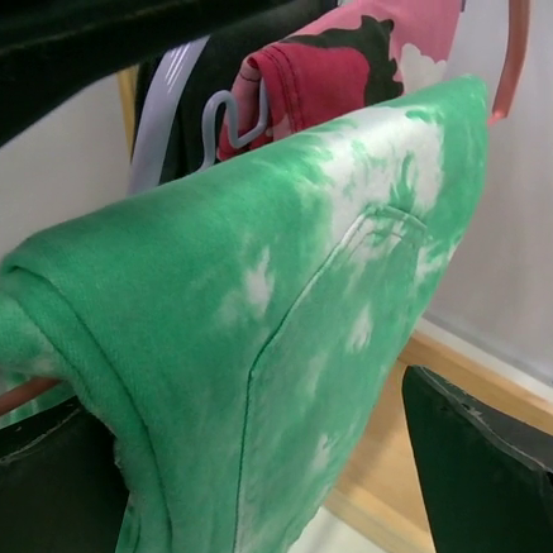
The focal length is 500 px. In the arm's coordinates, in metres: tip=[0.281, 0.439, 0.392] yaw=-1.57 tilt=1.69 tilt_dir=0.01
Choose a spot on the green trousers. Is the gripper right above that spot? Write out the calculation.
Green trousers: pixel (300, 329)
Where the gripper would land: (274, 377)
Offset right in the picture ≈ 0.008 m
Offset up in the picture ≈ 0.020 m
Picture right, in the arm's axes = (cos(yaw), sin(yaw)) = (cos(-1.57), sin(-1.57)) = (0.001, -1.000)
Picture up, in the arm's axes = (-sin(yaw), cos(yaw)) = (1.000, 0.001)
Move = offset right × picture right + offset up × picture up = 0.008 × (0.001, -1.000) + 0.020 × (1.000, 0.001) = (0.020, -0.008) m
New position = tip + move = (0.281, 0.439) + (0.020, -0.008) = (0.301, 0.431) m
Distance to move = √(0.020² + (-0.008)²) = 0.022 m
Lined up (within 0.02 m)? 0.022 ≥ 0.02, so no
